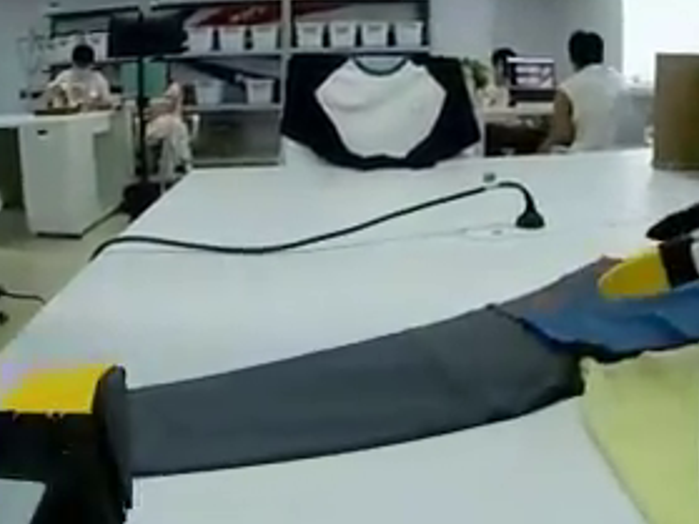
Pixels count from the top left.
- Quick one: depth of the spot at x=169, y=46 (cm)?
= 347.7
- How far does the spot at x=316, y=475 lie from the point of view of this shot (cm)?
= 26.1
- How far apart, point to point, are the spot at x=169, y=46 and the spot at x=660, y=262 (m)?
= 3.862
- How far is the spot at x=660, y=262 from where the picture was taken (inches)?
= 10.8
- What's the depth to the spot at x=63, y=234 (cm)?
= 315.6
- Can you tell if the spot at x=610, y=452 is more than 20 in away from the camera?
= No.
